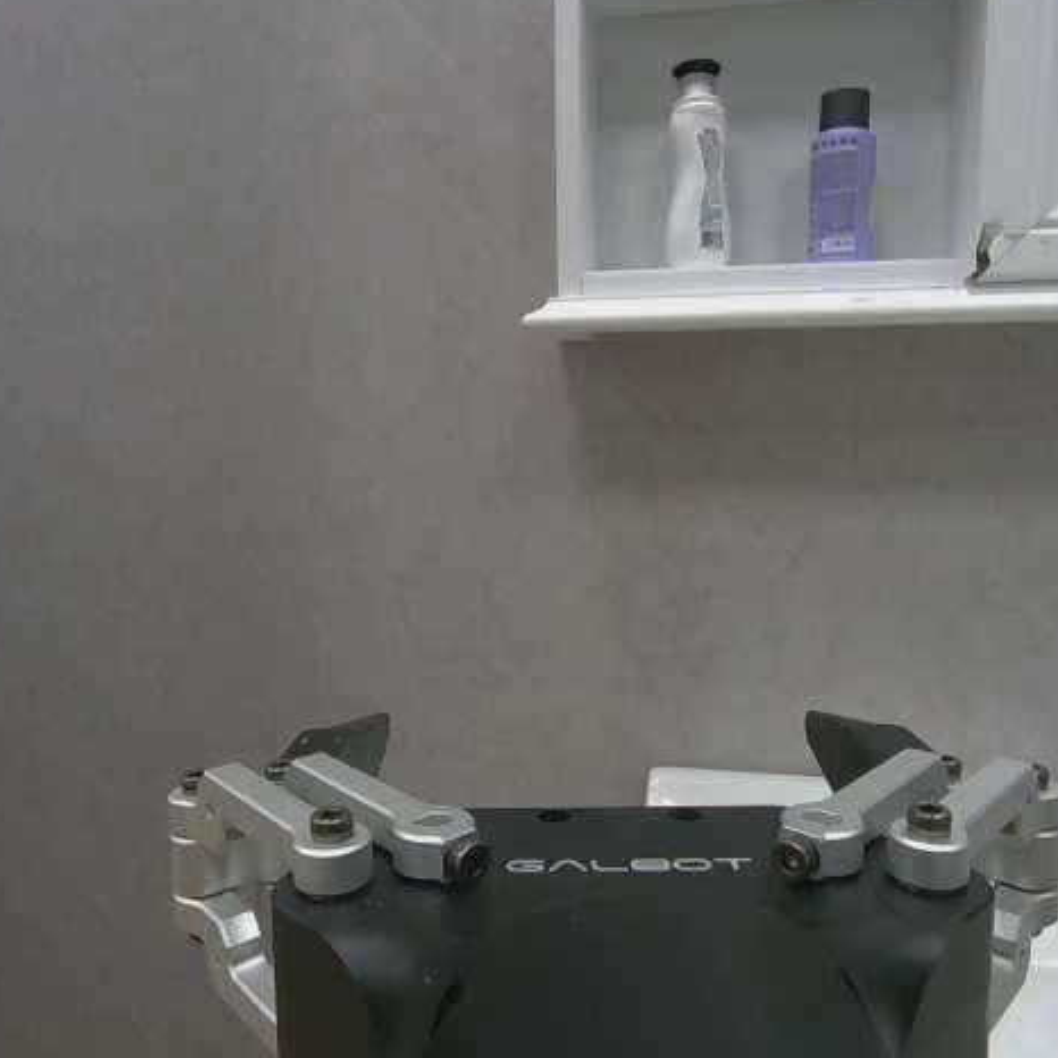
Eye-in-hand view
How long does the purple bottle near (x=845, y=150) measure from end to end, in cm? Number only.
11.3
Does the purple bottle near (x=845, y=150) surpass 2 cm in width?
yes
